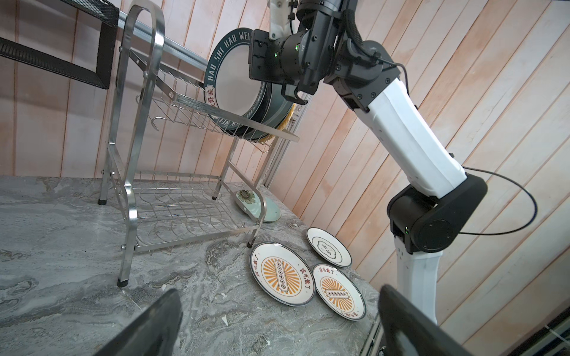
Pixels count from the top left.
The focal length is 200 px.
Tell me the distance from the viewpoint to the point at <61, 197>.
A. 444 mm B. 902 mm C. 1833 mm
Answer:
A. 444 mm
What's the distance from my viewpoint to the point at <234, 201>?
A. 370 mm B. 83 mm C. 778 mm D. 176 mm
Answer:
C. 778 mm
Distance of the point at <317, 247> from the lens?
A. 768 mm B. 427 mm
Answer:
A. 768 mm
How far is the point at <96, 263> from where the picture was taken?
A. 189 mm B. 364 mm
Answer:
B. 364 mm
How much larger is the depth of the point at <515, 81> than that of the point at <251, 333>?
A. 791 mm B. 398 mm C. 1570 mm D. 200 mm
Answer:
D. 200 mm
What's the length of the vector from the point at <234, 201> to the point at <253, 130>?
A. 2381 mm B. 1312 mm C. 723 mm D. 399 mm
Answer:
D. 399 mm
